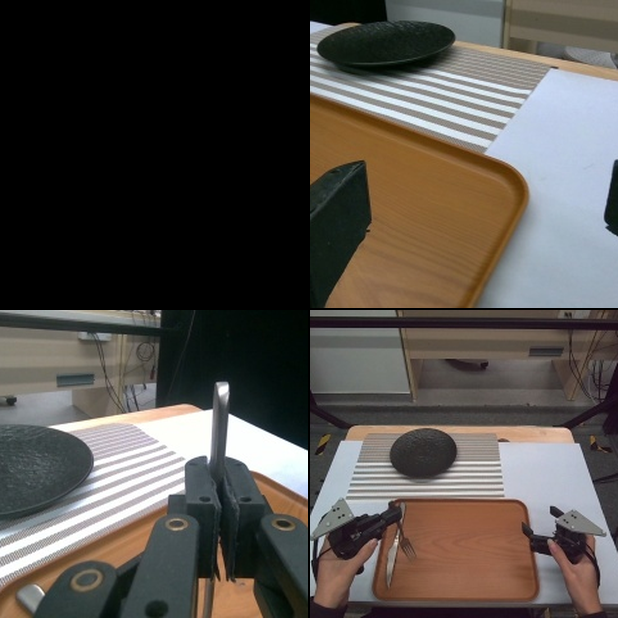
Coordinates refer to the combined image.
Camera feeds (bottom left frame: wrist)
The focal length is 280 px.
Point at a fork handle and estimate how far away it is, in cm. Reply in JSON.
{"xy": [219, 418], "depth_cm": 8.7}
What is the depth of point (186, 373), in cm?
157.2
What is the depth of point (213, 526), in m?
0.079
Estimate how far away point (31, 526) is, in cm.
28.9
